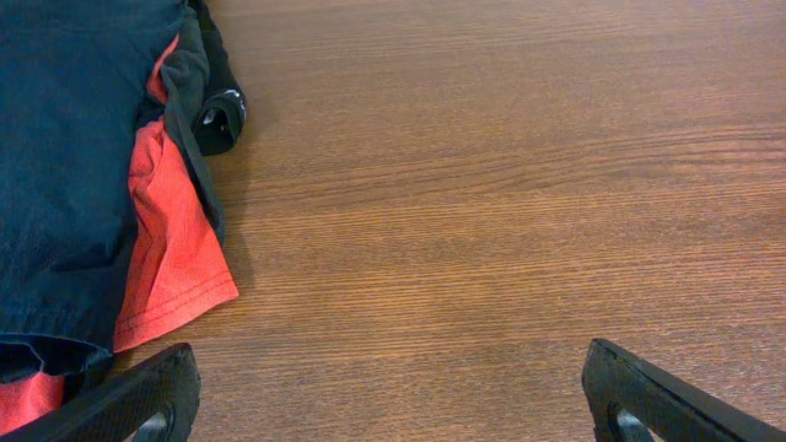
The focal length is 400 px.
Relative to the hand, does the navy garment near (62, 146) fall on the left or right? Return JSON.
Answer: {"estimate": "left"}
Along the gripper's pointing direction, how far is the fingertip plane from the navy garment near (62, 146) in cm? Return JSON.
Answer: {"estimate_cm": 16.2}
